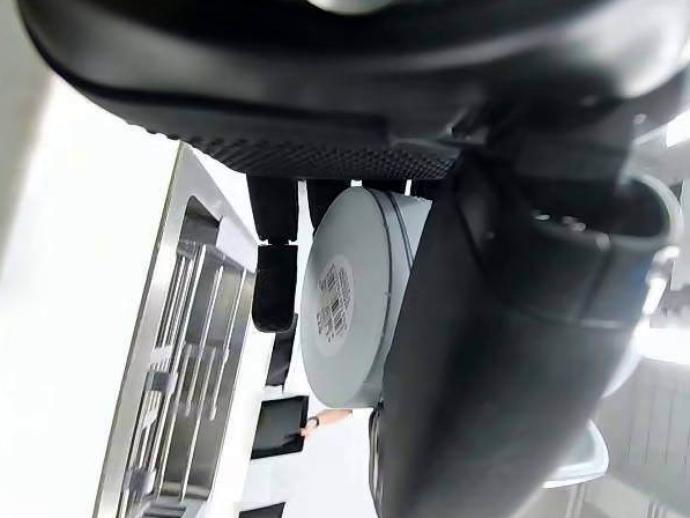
**Point x=251, y=171 — depth? A rough figure will do.**
8 centimeters.

**Point x=421, y=113 — depth? A rough figure will do.**
5 centimeters.

**Point x=53, y=112 — depth? A rough figure will do.**
14 centimeters.

**Point x=435, y=461 — depth? A rough figure will do.**
6 centimeters.

**Point x=46, y=272 — depth? A rough figure will do.**
14 centimeters.

**Point x=418, y=493 — depth? A rough figure will do.**
6 centimeters.

**How far from point x=46, y=272 is point x=435, y=461? A rough figure will do.**
16 centimeters.

**Estimate the camera's range to point x=261, y=234. A rough figure will do.**
15 centimeters.

